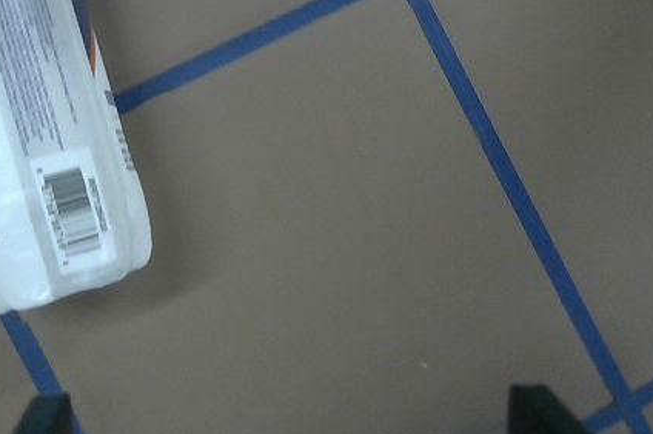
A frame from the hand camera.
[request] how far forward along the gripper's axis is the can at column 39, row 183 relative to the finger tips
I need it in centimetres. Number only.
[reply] 10.0
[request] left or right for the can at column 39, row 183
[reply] left
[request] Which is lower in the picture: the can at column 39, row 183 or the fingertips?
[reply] the fingertips
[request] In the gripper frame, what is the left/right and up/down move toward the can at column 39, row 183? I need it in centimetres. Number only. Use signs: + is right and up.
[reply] (-8.2, 3.5)
